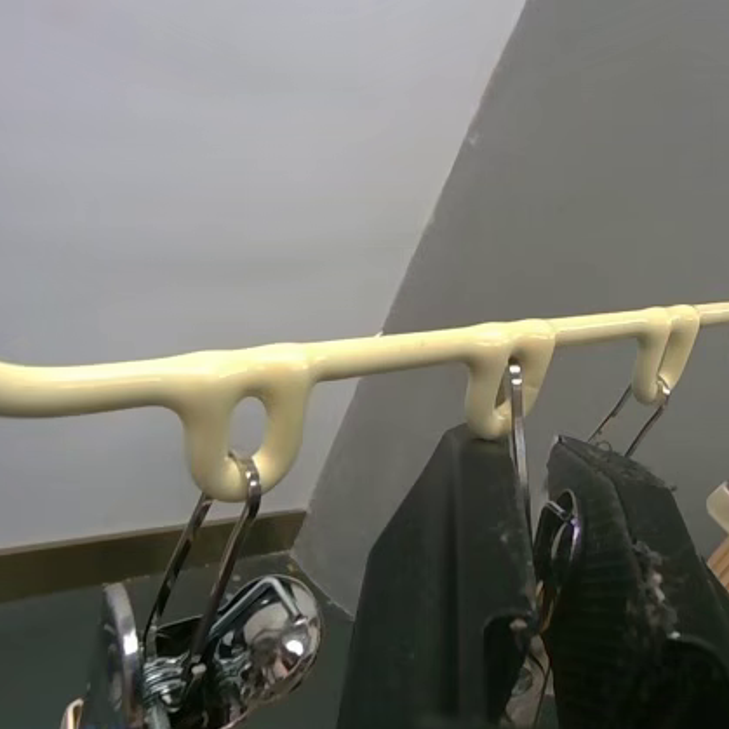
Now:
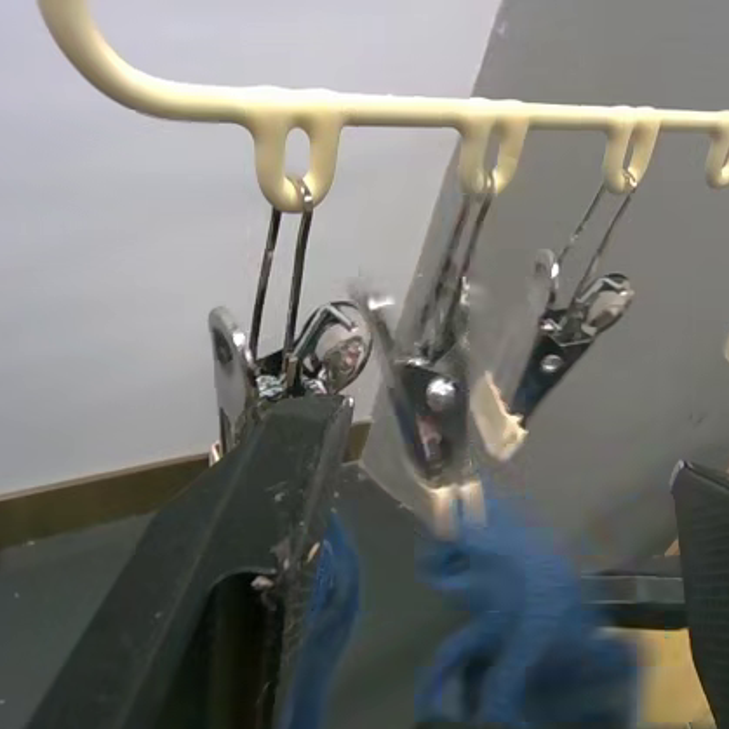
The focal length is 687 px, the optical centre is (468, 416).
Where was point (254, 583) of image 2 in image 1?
out of view
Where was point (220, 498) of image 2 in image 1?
on the gripper
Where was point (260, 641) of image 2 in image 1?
on the gripper
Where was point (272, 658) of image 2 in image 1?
on the gripper
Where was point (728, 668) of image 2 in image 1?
on the gripper
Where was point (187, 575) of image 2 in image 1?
on the gripper
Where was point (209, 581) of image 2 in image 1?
on the gripper
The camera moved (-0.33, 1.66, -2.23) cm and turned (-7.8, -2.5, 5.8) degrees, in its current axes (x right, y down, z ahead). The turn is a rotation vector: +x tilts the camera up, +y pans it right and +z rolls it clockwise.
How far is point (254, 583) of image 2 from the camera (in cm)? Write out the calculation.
Match in image 1: out of view, so can't triangulate
Estimated depth ≈ 6.4 cm
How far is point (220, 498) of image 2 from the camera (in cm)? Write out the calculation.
Match in image 1: it moves with the camera, so can't triangulate
Estimated depth ≈ 7.2 cm
